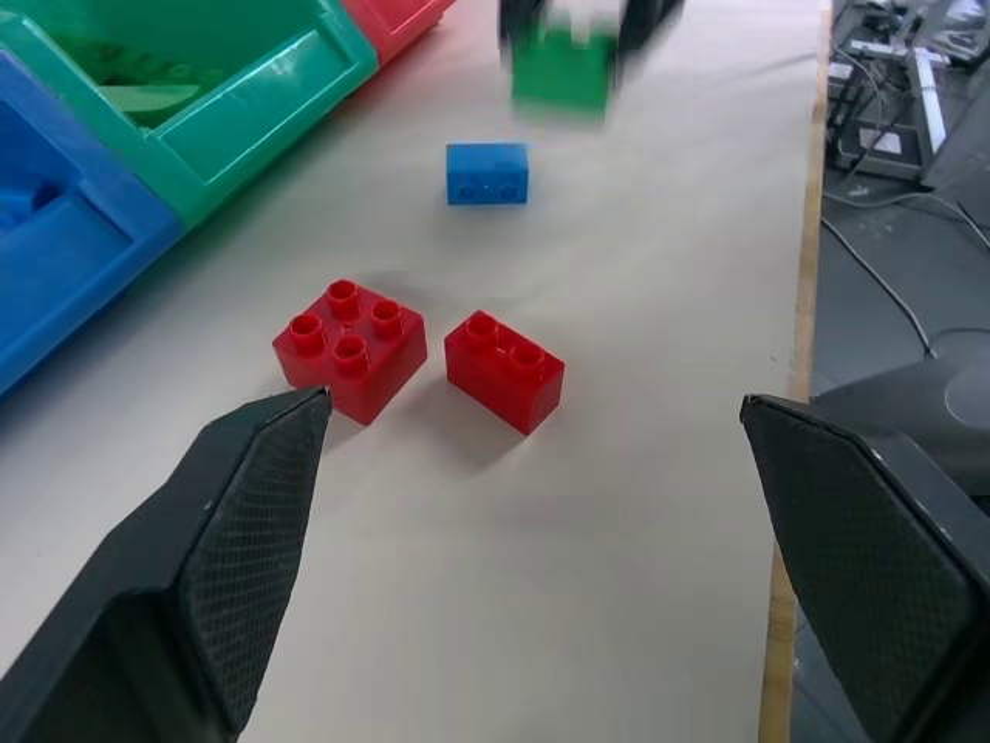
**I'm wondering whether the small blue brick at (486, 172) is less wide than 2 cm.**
nope

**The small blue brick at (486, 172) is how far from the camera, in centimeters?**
Its depth is about 24.0 cm.

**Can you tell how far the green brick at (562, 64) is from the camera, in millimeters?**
Somewhere near 213 mm.

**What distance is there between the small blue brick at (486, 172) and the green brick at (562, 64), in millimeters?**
My estimate is 48 mm.

